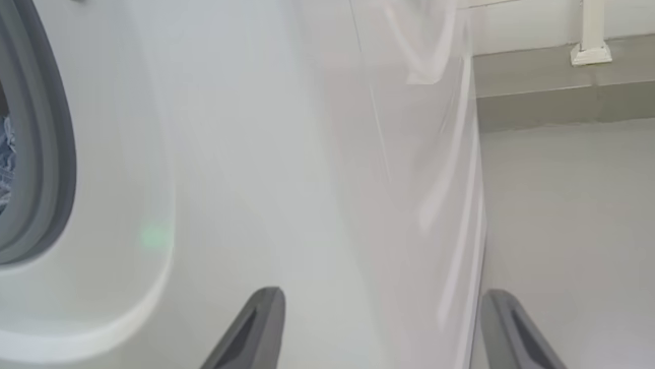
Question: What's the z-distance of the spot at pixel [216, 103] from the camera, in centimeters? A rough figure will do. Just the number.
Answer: 20

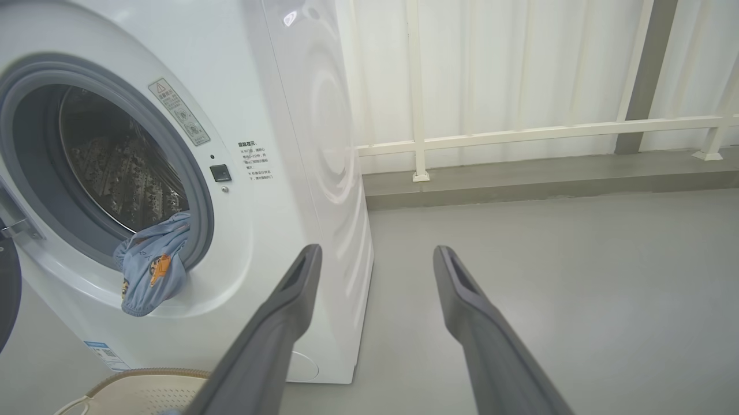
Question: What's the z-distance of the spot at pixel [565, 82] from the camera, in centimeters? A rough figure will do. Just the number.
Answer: 104

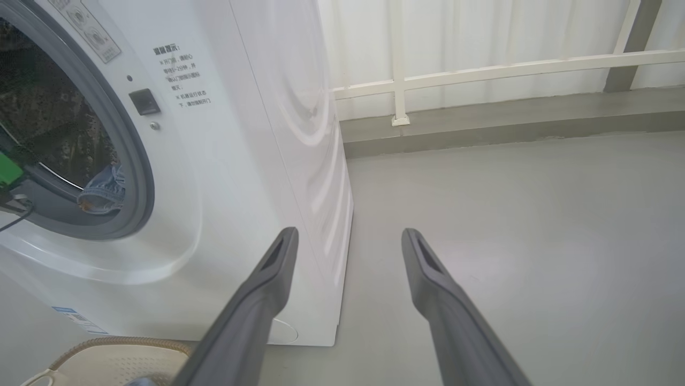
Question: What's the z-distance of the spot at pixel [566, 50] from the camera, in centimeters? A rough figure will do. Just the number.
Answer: 91

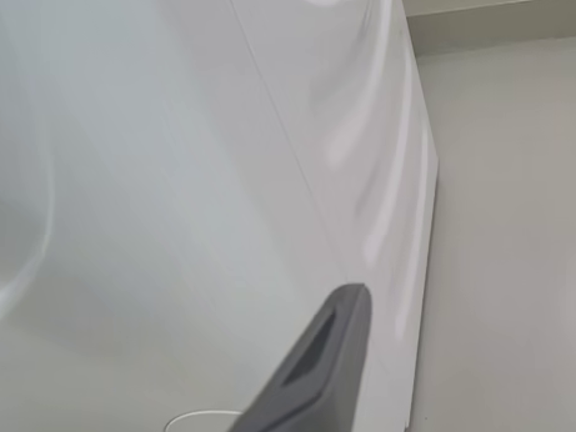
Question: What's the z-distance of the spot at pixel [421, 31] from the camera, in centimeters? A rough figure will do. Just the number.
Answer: 103

